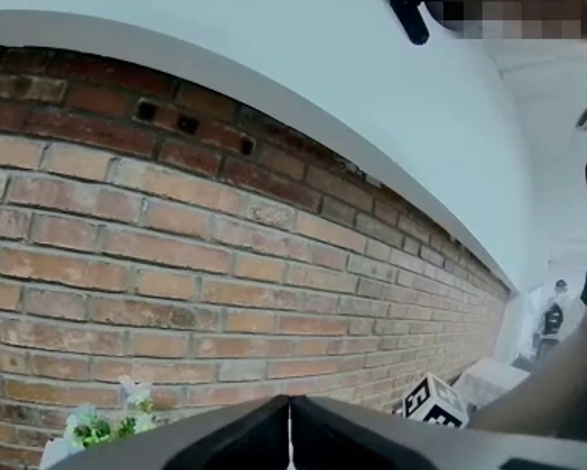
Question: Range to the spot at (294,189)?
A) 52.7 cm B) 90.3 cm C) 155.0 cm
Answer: A

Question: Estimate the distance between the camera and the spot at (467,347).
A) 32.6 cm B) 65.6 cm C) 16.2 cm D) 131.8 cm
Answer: D

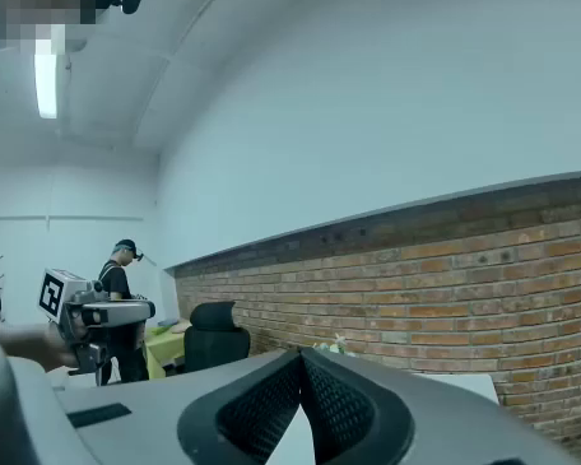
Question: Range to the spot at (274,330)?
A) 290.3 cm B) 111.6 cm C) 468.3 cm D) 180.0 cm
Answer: B

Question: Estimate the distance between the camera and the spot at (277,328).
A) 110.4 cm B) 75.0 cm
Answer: A

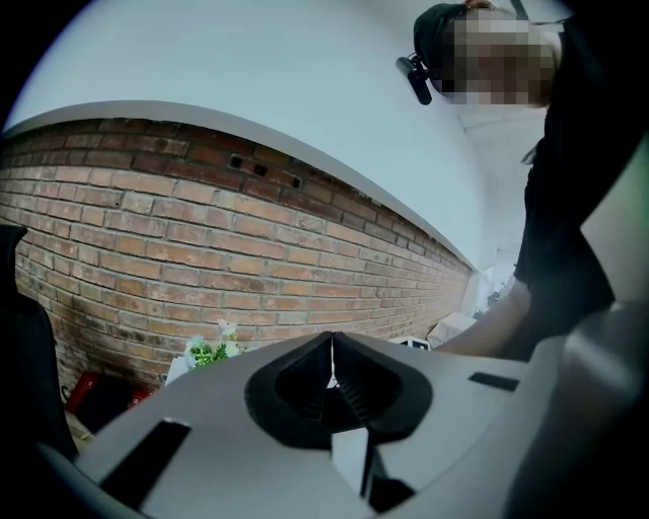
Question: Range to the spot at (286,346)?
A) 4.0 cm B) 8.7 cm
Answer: B

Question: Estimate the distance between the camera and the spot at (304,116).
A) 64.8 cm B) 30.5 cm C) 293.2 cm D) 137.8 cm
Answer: B

